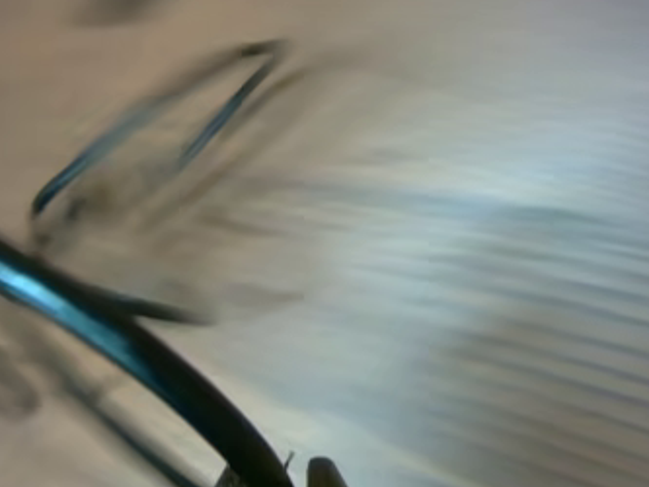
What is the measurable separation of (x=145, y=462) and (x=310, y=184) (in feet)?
0.525

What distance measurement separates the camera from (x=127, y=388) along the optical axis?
1.023 feet

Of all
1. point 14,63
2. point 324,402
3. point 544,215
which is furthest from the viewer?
point 14,63

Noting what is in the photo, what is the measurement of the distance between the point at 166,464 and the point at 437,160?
0.635 ft

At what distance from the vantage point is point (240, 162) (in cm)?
30.0

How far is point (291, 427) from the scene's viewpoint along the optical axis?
0.947 ft

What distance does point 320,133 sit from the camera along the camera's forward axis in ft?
0.954

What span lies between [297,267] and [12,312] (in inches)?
6.40

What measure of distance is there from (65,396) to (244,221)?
0.134 m

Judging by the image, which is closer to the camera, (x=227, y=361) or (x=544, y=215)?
(x=544, y=215)

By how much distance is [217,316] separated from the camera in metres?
0.300

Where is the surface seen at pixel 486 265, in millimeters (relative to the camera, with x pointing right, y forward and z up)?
(68, 269, -10)

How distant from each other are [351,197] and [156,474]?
166mm

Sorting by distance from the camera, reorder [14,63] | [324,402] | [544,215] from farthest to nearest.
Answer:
1. [14,63]
2. [324,402]
3. [544,215]

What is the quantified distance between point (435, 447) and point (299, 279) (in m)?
0.094

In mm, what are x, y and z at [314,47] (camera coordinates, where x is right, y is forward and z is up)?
(-5, 293, 90)

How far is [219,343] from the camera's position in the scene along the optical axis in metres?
0.299

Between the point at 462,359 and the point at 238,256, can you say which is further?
the point at 238,256

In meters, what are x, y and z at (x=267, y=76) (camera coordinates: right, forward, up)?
(-0.027, 0.299, 0.078)

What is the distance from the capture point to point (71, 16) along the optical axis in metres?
0.329

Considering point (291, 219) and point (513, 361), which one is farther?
point (291, 219)

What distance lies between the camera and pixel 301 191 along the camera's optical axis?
0.958ft

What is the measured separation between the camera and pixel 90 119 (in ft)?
1.062
